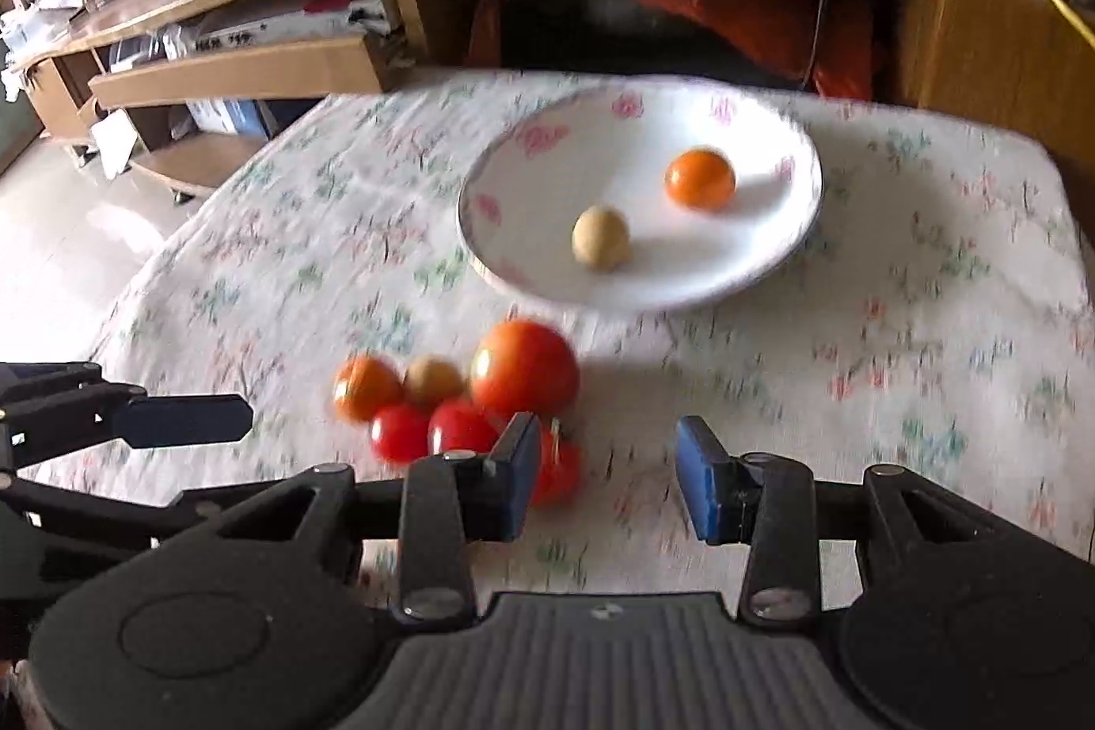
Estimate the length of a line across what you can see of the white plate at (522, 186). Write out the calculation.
True size ≈ 18.0 cm
Edge pixels: (456, 201), (823, 191)
Size in the image = √((823 − 456)² + (201 − 191)²) = 367 px
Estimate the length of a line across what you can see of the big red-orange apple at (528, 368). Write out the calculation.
True size ≈ 4.4 cm
Edge pixels: (470, 368), (579, 368)
Size in the image = 579 − 470 = 109 px
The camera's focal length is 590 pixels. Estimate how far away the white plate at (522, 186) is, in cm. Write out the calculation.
Depth = focal length × true size / size in the image = 590 × 18.0 / 367 = 28.9 cm
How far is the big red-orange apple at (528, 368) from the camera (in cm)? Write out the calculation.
Depth = focal length × true size / size in the image = 590 × 4.4 / 109 = 23.8 cm
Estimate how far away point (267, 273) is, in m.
0.32
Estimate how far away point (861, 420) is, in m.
0.22
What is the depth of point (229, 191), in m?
0.38
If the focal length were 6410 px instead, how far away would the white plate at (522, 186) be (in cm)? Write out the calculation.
Depth = focal length × true size / size in the image = 6410 × 18.0 / 367 = 314.4 cm
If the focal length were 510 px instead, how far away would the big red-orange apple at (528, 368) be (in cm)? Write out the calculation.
Depth = focal length × true size / size in the image = 510 × 4.4 / 109 = 20.6 cm
